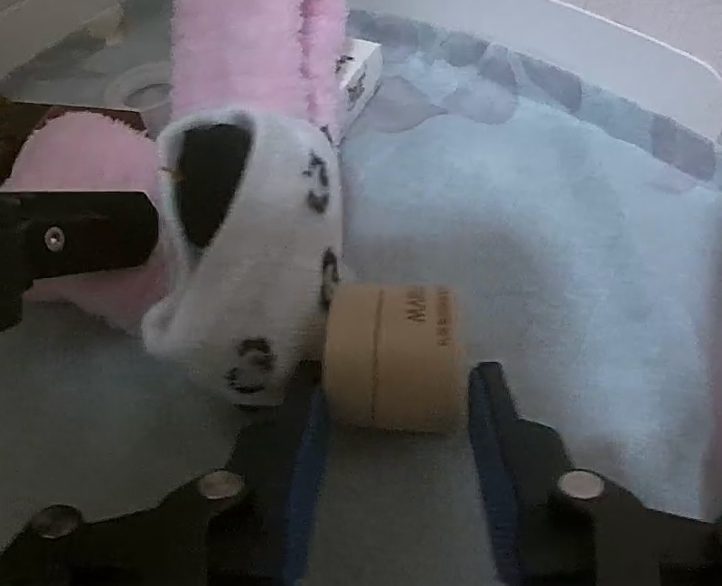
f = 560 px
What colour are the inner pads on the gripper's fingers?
Blue
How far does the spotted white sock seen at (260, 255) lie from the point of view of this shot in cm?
roughly 11.7 centimetres
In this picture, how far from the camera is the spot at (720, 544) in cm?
roughly 6.5 centimetres
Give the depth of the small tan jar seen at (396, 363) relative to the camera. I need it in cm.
roughly 11.5 centimetres
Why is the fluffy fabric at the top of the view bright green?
The fluffy fabric is actually pink, not green.
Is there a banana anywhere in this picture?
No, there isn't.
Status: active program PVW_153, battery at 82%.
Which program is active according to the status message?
PVW_153
